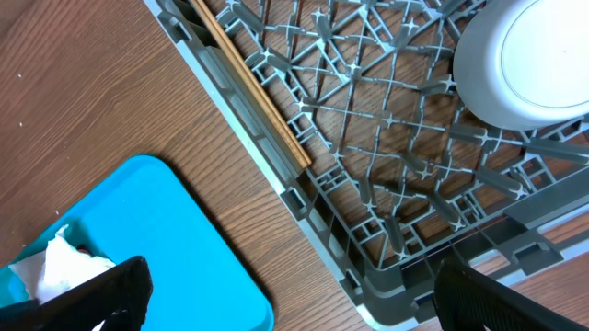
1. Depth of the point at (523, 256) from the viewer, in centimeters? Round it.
26 centimeters
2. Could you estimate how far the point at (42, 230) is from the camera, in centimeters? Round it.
46 centimeters
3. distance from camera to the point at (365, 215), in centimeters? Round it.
35 centimeters
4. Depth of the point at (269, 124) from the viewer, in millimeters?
320 millimeters
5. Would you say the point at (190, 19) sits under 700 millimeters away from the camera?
yes
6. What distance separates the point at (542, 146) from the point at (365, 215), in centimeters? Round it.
19 centimeters
